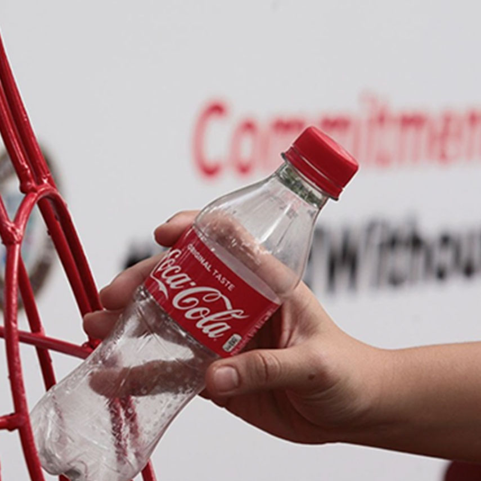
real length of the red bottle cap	2.8 centimetres
